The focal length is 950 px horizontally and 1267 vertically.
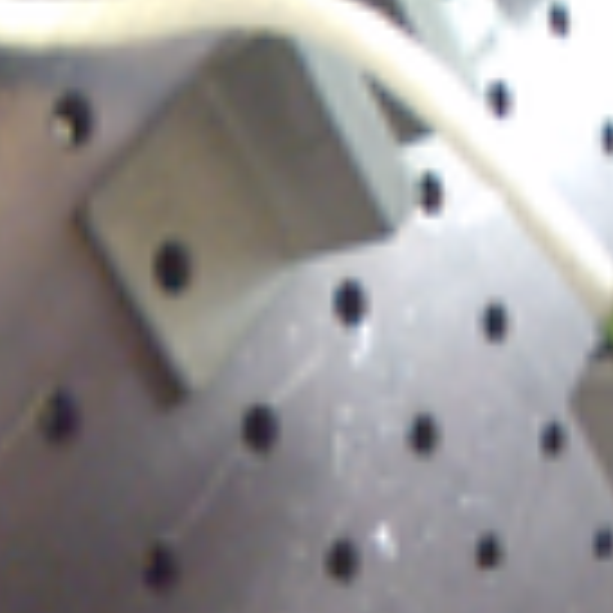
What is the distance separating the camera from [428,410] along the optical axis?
17.8 cm

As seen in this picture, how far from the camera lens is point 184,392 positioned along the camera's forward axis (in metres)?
0.15

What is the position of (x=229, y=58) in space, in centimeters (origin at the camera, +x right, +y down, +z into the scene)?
(-1.2, -2.9, 14.6)

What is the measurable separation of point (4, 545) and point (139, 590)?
2.3cm

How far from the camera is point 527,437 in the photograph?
0.19 meters

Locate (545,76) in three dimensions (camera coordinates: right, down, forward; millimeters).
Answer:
(51, -38, 197)

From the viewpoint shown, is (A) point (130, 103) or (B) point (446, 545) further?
(B) point (446, 545)

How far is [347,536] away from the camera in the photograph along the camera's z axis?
0.17 metres

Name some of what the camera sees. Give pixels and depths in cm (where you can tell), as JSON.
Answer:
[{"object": "cable", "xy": [374, 49]}, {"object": "fixture", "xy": [247, 184], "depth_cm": 15.6}]

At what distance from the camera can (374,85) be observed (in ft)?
0.53

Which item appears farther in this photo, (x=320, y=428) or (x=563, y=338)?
(x=563, y=338)

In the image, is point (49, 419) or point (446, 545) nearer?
point (49, 419)

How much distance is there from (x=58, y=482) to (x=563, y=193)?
0.12 metres

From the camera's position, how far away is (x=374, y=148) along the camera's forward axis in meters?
0.14

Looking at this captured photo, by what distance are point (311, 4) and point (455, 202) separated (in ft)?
0.21

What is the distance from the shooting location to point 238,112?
152 mm

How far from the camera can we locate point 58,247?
5.62 inches

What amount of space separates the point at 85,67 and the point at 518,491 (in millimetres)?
105
